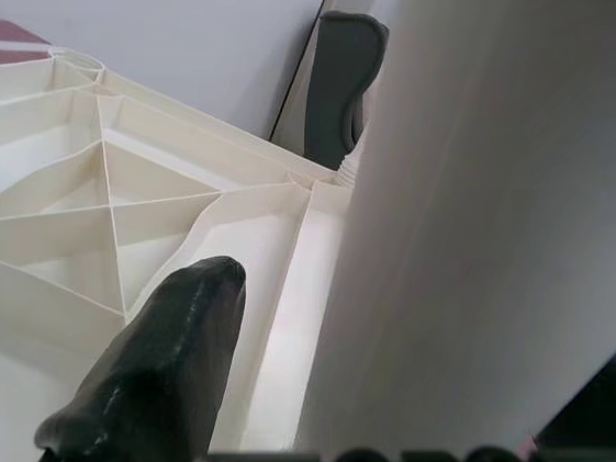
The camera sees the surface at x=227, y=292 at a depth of nine centimetres.
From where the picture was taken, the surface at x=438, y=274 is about six centimetres away.
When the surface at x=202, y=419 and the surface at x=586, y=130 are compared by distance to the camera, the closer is the surface at x=586, y=130.
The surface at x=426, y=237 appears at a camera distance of six centimetres.
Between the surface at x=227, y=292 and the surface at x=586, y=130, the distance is six centimetres.
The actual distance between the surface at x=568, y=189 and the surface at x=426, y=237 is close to two centimetres.
